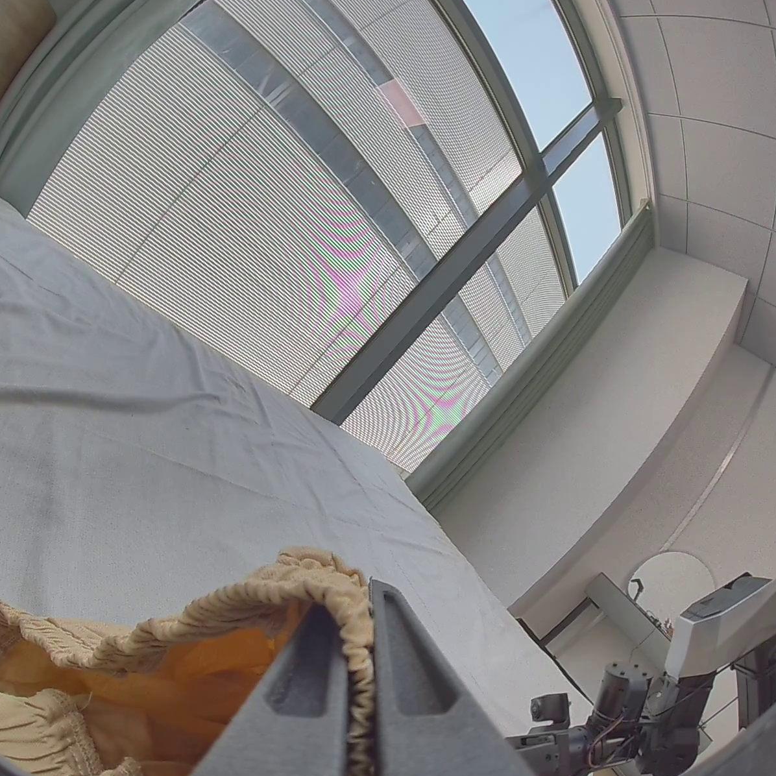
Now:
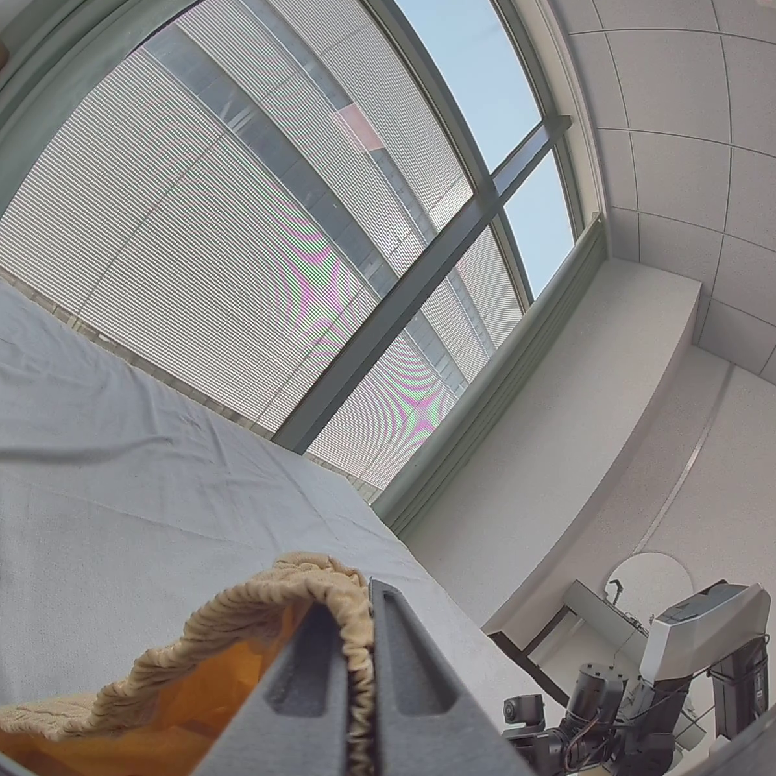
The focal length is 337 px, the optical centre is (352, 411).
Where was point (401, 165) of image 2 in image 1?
[443, 143]
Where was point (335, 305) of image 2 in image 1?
[370, 284]
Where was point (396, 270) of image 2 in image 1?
[435, 251]
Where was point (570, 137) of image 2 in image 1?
[621, 121]
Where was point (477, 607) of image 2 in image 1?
[504, 589]
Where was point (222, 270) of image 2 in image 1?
[265, 241]
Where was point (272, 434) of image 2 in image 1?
[307, 407]
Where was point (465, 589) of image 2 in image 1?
[492, 570]
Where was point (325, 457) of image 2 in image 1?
[356, 434]
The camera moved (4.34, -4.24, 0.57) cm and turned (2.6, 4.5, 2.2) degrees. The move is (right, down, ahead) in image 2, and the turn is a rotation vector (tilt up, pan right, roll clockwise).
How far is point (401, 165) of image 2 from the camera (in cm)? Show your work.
Same point in image 1: (443, 143)
Lens distortion: too large to triangulate
Depth ~ 127.1 cm
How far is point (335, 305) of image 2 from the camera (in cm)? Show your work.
Same point in image 1: (370, 284)
Lens distortion: small
Without the rotation = (370, 284) rotated by (-2.6, -4.5, -2.2) degrees = (339, 301)
Disparity in x = 339 - 335 = 4 px, too small to triangulate
Depth ~ 142.6 cm
